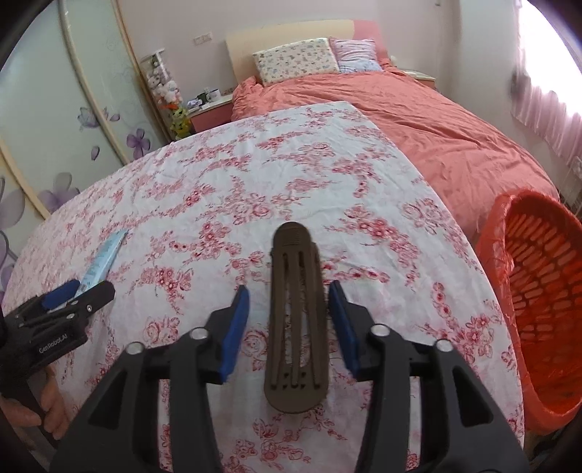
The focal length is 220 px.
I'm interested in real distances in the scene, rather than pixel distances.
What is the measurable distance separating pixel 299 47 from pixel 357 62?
20.11 inches

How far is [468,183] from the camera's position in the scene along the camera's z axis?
18.80 inches

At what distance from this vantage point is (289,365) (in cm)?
9.7

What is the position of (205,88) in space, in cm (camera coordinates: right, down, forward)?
(-80.1, -141.6, 167.5)

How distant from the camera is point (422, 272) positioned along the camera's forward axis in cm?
12.2

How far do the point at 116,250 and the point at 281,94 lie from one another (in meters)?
1.422

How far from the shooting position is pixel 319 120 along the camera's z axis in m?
0.281

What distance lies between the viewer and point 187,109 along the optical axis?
155.7cm

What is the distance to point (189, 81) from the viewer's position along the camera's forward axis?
157.6cm

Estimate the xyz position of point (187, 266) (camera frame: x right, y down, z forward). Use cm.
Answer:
(-7.8, 2.2, 15.8)

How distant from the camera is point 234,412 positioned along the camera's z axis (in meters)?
0.089

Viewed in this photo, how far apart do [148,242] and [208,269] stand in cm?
8.5

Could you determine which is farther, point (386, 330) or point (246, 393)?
point (246, 393)

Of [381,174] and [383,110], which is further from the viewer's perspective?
[383,110]

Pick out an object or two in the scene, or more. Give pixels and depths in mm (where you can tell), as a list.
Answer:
- red bag liner [538,298]
- dark brown slotted hair clip [295,317]: 113 mm

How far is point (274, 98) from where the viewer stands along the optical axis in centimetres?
121.0

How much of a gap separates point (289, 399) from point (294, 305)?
0.166 ft

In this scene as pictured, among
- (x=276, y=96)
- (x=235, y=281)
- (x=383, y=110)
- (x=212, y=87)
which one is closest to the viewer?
(x=235, y=281)
